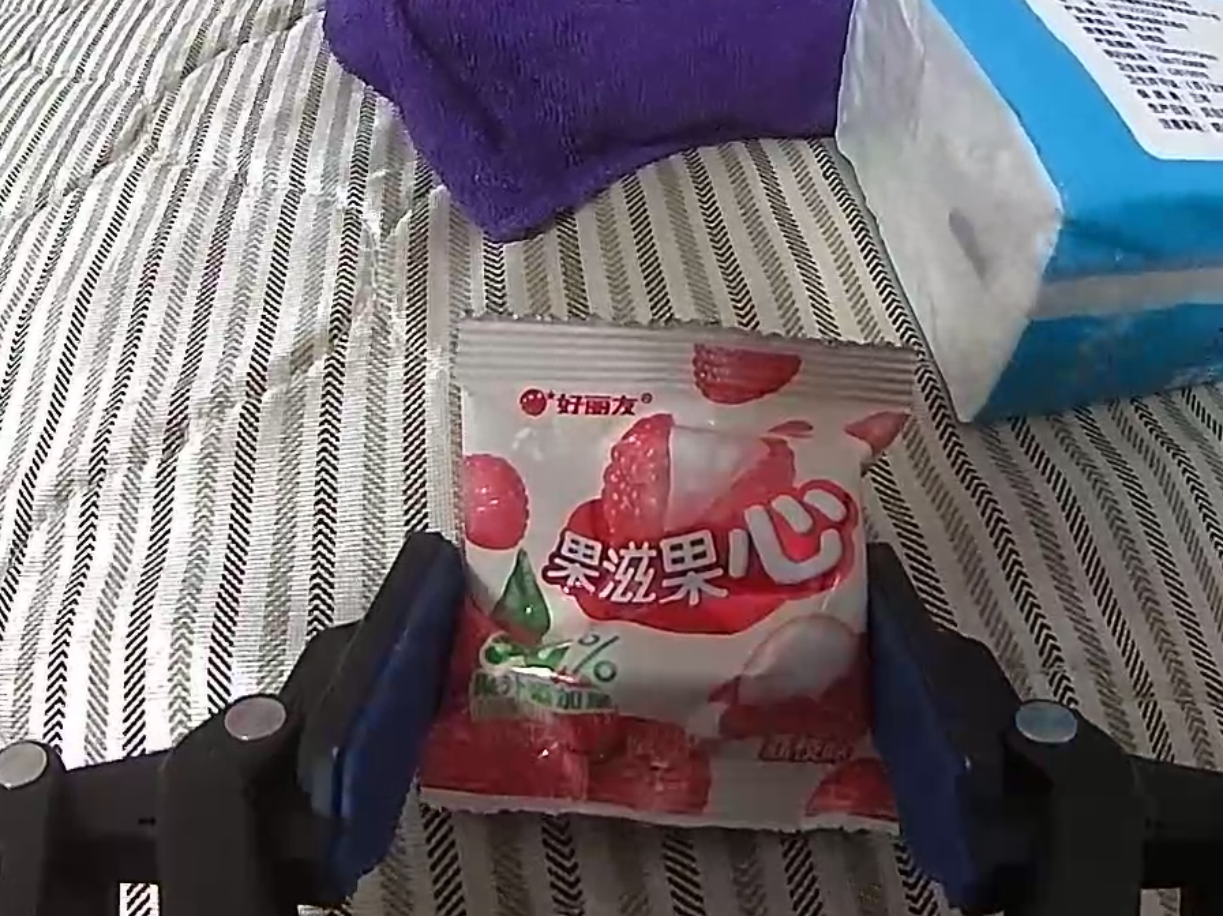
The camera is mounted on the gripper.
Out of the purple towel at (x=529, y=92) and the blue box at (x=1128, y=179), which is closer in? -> the blue box
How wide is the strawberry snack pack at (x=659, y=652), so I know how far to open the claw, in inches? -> around 2.0in
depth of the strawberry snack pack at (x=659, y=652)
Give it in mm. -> around 96mm
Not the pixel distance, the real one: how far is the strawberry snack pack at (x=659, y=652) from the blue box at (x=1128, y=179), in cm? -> around 9.3cm
